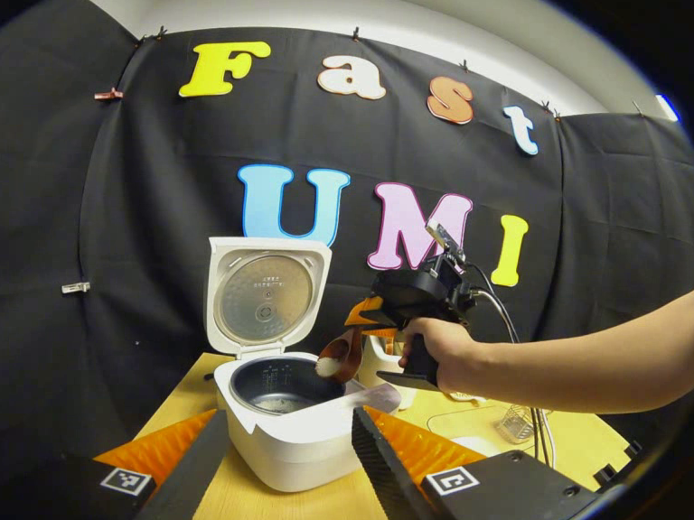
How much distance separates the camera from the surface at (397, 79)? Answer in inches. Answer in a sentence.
I'd say 33.3 inches.

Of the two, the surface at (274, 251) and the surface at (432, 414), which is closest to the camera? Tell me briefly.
The surface at (274, 251), it seems.

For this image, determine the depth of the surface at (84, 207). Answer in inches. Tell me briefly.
About 23.5 inches.

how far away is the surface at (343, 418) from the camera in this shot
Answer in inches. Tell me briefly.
About 13.4 inches.

